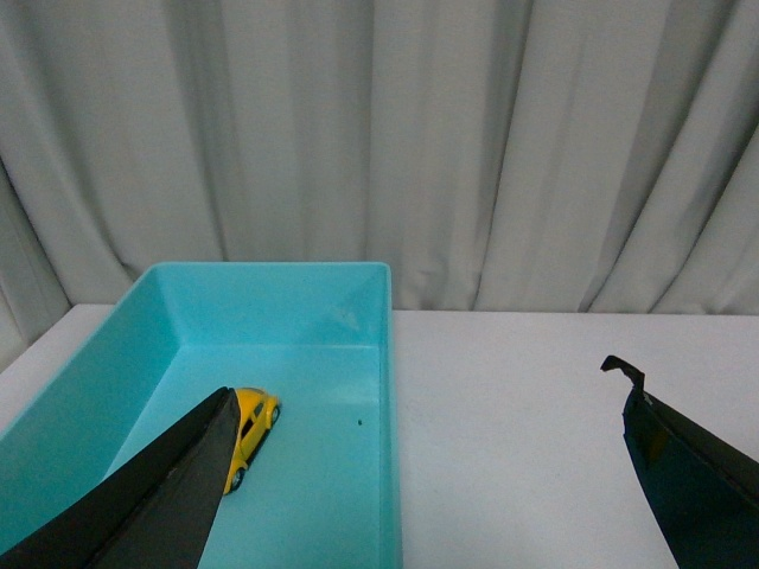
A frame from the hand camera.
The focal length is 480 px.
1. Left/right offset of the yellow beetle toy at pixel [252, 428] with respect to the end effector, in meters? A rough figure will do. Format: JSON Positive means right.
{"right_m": -0.11}
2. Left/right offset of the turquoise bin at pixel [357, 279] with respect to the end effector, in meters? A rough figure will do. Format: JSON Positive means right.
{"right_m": -0.03}
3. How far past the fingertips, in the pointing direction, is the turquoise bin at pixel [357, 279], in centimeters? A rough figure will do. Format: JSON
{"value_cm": 32}
